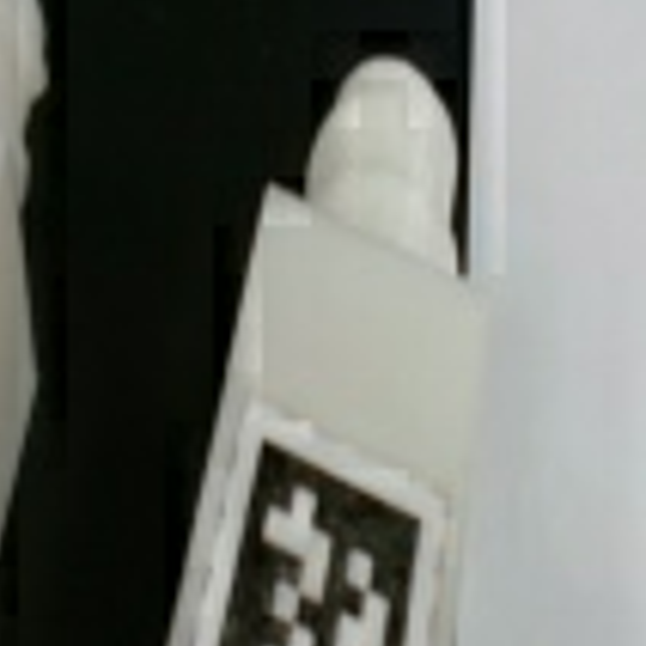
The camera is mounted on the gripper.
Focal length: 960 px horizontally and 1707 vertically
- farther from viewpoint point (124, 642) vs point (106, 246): Point (106, 246)
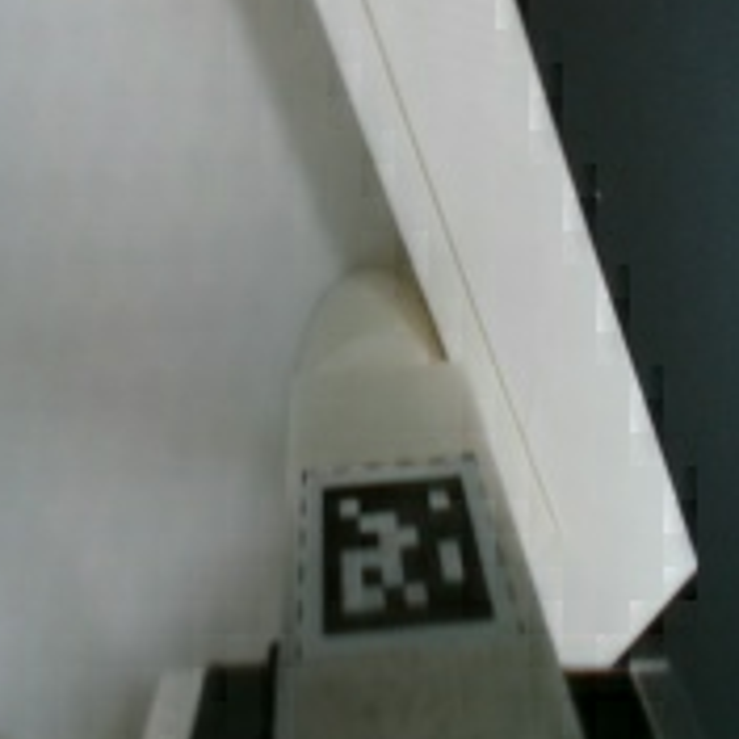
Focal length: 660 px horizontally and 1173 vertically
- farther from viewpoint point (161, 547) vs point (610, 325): Point (161, 547)
